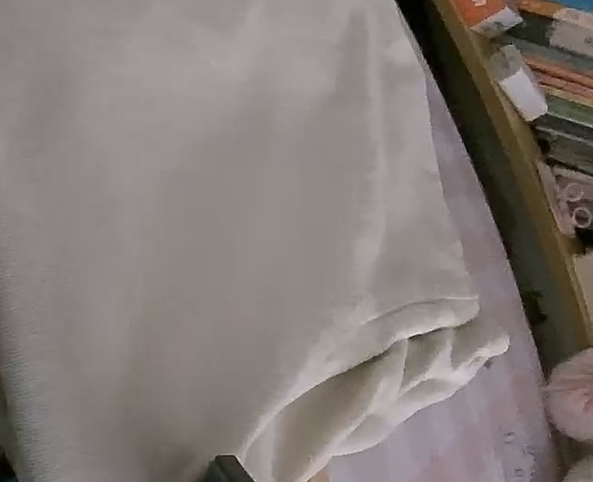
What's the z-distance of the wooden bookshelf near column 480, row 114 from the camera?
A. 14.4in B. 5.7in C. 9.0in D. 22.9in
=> D.
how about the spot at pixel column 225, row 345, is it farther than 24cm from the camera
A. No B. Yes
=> A.
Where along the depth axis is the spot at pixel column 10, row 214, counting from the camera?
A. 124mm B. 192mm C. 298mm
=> A.
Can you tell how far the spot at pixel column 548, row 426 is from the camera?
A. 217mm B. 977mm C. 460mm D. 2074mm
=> C.
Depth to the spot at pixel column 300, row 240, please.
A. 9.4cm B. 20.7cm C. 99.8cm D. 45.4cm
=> B.
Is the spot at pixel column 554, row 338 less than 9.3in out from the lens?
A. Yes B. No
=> B.
